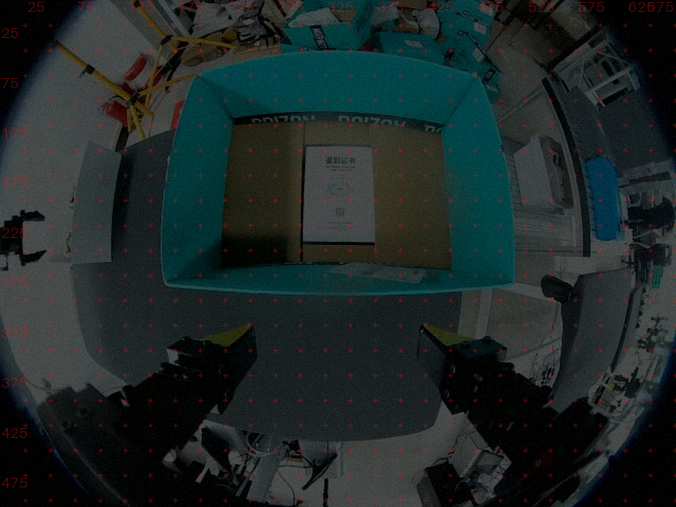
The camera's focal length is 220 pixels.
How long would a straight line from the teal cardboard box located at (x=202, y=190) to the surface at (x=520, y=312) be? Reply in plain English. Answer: The 3D distance between the teal cardboard box located at (x=202, y=190) and the surface at (x=520, y=312) comes to 1.327 m.
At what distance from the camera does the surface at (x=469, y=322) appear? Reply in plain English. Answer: The surface at (x=469, y=322) lies at roughly 0.960 m from the camera.
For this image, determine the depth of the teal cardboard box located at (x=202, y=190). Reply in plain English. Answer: Looking through the camera, the teal cardboard box located at (x=202, y=190) is about 0.268 m away.
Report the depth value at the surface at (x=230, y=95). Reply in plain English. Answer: The z-distance from the camera to the surface at (x=230, y=95) is 0.251 m.
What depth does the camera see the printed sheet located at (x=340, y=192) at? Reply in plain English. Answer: In this image, the depth of the printed sheet located at (x=340, y=192) is roughly 0.348 m.
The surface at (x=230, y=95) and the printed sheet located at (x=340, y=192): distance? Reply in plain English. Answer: The actual distance between the surface at (x=230, y=95) and the printed sheet located at (x=340, y=192) is close to 0.244 m.
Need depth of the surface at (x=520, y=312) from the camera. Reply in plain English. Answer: The depth of the surface at (x=520, y=312) is 0.839 m.
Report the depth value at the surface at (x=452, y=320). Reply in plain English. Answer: In this image, the depth of the surface at (x=452, y=320) is roughly 0.354 m.
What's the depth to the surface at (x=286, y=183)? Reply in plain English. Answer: In this image, the depth of the surface at (x=286, y=183) is roughly 0.345 m.
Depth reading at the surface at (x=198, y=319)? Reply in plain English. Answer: Measured from the camera, the surface at (x=198, y=319) is 0.348 m away.
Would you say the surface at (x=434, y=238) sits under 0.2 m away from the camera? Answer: no
